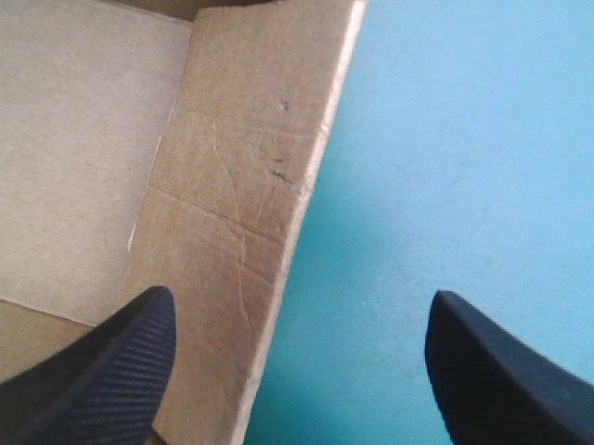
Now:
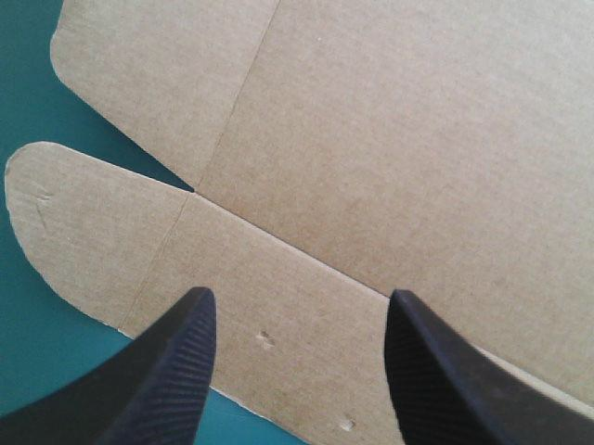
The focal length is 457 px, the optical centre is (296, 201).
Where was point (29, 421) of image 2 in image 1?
on the gripper
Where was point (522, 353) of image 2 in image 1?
out of view
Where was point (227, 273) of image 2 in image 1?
out of view
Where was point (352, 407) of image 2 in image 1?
out of view
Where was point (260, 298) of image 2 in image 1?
out of view
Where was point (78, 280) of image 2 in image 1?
out of view
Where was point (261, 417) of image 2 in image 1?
out of view
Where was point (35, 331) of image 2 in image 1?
out of view
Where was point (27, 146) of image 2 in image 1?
out of view
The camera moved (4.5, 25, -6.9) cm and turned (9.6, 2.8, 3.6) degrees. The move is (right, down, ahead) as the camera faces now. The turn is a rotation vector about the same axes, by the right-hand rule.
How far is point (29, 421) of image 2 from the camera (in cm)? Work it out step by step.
Match in image 1: it moves with the camera, so can't triangulate
Depth ~ 6.3 cm
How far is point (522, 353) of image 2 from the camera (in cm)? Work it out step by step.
Match in image 1: out of view, so can't triangulate
Depth ~ 27.4 cm
